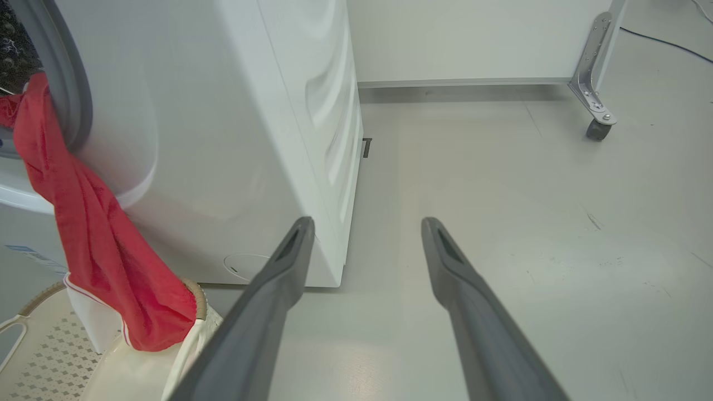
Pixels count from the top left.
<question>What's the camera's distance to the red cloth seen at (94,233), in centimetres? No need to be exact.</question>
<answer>26</answer>
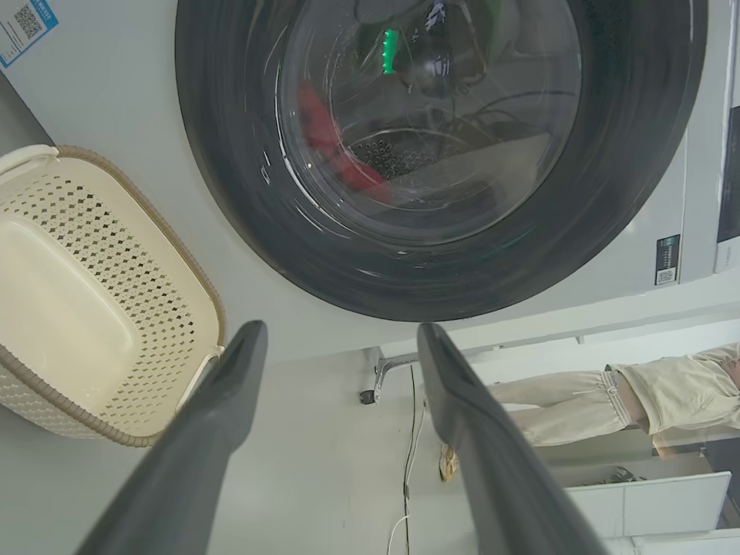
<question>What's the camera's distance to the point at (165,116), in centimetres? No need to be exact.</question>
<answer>38</answer>
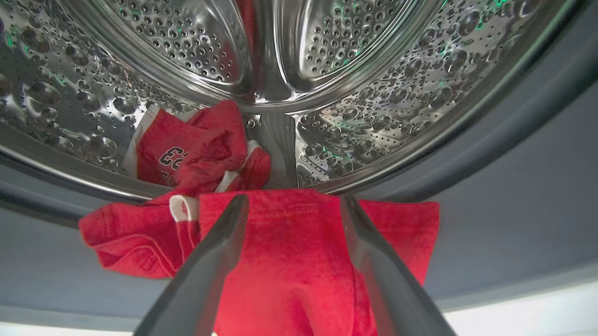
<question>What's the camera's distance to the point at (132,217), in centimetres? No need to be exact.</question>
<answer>13</answer>
